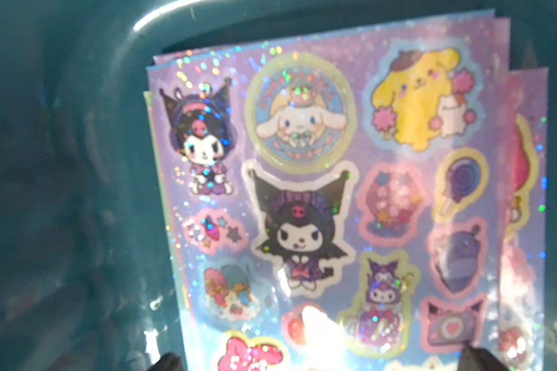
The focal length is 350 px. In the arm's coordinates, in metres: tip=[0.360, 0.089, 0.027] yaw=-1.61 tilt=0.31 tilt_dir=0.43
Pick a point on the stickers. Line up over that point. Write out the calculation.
Stickers: at (323, 193)
Going straight down, the gripper lands at: (327, 365)
Gap right in the picture ≈ -0.001 m
Gap up in the picture ≈ 0.046 m
Picture right, in the arm's axes = (cos(yaw), sin(yaw)) = (cos(-1.61), sin(-1.61)) = (-0.039, -0.999)
Picture up, in the arm's axes = (-sin(yaw), cos(yaw)) = (0.999, -0.039)
Move = gap right × picture right + gap up × picture up = -0.001 × (-0.039, -0.999) + 0.046 × (0.999, -0.039) = (0.046, -0.001) m
Goal = tip + move = (0.360, 0.089) + (0.046, -0.001) = (0.406, 0.088) m
Distance to move = √(0.046² + (-0.001)²) = 0.046 m
Lined up before moving (within 0.02 m)? 0.046 ≥ 0.02, so no
